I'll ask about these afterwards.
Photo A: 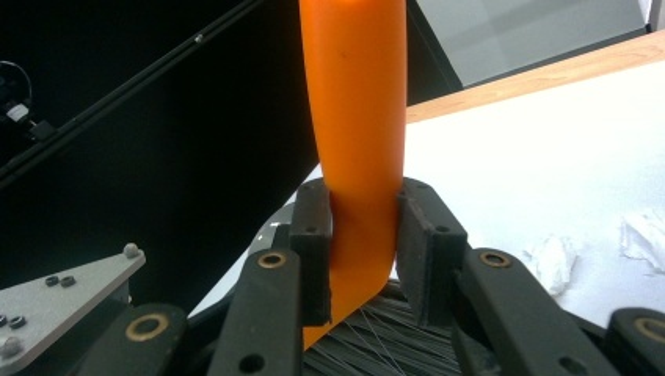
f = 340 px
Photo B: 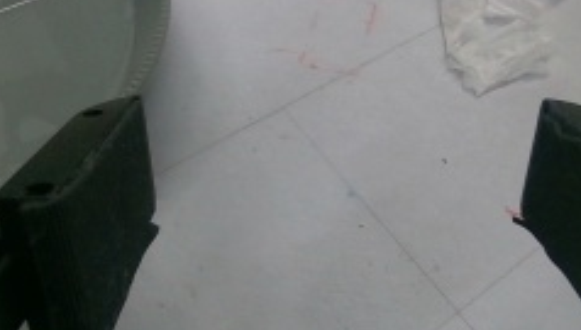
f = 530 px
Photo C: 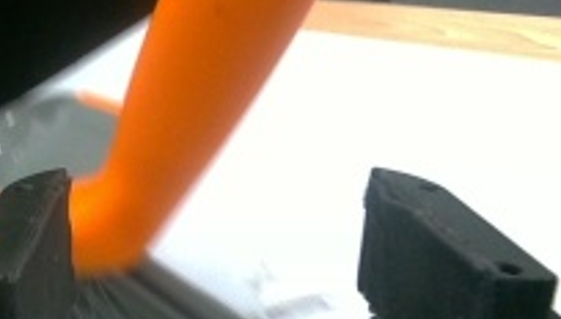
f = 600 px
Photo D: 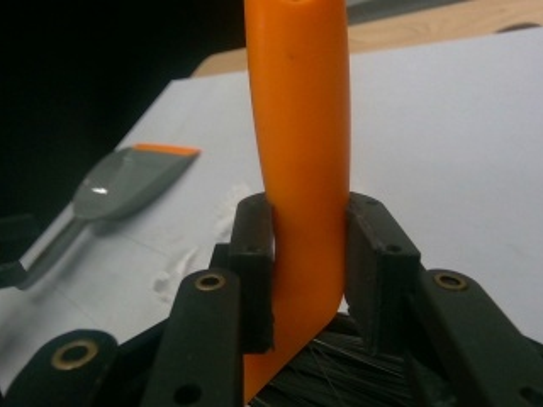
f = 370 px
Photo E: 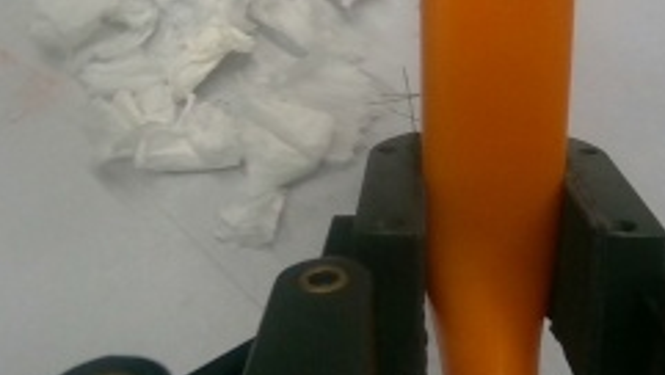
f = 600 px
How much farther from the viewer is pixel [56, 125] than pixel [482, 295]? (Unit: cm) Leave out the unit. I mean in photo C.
41.3
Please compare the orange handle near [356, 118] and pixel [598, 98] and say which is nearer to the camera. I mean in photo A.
orange handle near [356, 118]
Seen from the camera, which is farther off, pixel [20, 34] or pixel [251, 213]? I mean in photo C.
pixel [20, 34]
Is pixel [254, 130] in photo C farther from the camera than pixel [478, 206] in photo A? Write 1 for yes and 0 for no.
1
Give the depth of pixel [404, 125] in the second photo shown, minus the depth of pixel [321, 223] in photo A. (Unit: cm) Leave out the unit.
11.2
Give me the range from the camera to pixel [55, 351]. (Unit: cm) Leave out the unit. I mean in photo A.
11.3
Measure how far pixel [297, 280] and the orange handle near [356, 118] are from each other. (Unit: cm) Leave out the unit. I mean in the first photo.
4.3
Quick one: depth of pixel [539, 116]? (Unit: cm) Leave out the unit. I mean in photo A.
33.7
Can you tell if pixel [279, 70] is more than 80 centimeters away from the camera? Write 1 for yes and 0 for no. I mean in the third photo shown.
0
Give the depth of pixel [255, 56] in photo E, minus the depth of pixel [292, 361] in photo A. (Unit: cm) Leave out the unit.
20.6
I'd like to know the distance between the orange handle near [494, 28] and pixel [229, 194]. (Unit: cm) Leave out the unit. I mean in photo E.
15.9
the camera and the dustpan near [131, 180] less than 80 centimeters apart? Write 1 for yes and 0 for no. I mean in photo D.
1
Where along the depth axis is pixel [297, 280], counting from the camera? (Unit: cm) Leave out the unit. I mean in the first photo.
6.5
